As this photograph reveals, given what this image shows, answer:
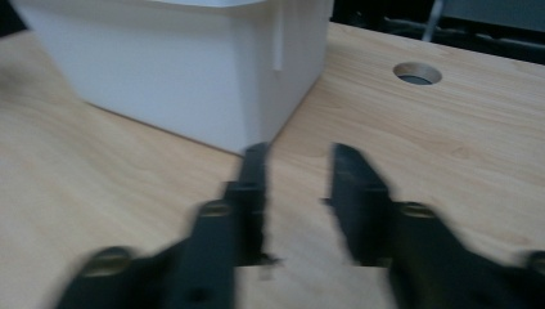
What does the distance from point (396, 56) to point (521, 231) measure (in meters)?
0.231

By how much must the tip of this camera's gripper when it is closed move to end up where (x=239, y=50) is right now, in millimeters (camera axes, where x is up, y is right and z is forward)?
(63, -27, 41)

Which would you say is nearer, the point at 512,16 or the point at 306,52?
the point at 306,52

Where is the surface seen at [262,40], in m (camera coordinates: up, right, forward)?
(0.065, -0.005, 0.160)

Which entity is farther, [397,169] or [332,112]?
[332,112]

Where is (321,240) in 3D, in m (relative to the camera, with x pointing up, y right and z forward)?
(-0.052, 0.031, 0.170)

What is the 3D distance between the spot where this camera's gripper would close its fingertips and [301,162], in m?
0.105

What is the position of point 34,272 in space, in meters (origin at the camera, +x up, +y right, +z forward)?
(-0.069, -0.139, 0.162)

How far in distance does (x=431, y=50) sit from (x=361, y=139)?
19.8cm

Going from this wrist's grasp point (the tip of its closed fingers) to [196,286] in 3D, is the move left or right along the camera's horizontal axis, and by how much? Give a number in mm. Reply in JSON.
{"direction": "left", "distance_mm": 23}

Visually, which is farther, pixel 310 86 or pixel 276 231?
pixel 310 86

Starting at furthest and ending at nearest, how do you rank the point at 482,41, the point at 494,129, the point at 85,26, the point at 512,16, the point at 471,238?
1. the point at 482,41
2. the point at 512,16
3. the point at 494,129
4. the point at 85,26
5. the point at 471,238

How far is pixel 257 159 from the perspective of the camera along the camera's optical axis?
0.096 m

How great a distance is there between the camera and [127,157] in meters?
0.227

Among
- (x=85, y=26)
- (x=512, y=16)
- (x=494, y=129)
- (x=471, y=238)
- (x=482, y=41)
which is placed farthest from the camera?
(x=482, y=41)

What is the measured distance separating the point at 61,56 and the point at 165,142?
4.54 inches

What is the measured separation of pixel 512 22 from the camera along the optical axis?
3.988ft

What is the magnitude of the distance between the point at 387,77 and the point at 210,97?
0.673ft

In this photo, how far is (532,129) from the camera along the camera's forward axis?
0.234 metres

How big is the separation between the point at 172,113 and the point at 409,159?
0.613 feet

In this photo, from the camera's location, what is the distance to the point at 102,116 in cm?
26.7

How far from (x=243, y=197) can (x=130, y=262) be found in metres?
0.031

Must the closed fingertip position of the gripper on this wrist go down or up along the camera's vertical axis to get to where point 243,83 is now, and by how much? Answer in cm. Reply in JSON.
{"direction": "up", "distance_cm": 4.9}

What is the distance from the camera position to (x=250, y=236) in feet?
0.265

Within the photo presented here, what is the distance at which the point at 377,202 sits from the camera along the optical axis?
0.249ft

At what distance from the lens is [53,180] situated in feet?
0.695

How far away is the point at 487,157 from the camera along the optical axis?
8.38 inches
